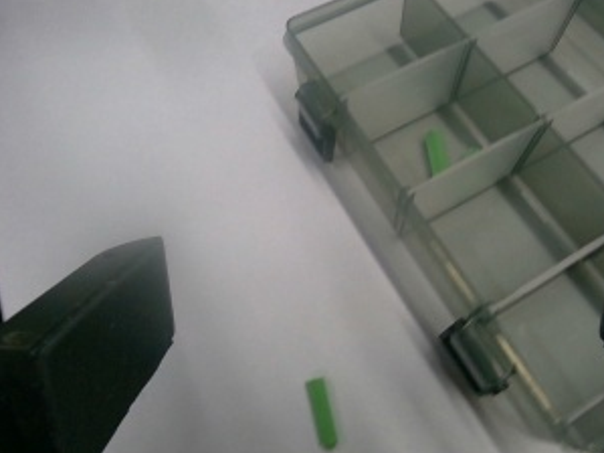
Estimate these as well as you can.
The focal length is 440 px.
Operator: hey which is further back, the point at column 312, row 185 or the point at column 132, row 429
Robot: the point at column 312, row 185
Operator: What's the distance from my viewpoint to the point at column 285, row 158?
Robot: 21.4 cm
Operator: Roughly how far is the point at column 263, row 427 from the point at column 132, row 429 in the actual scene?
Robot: 5.1 cm
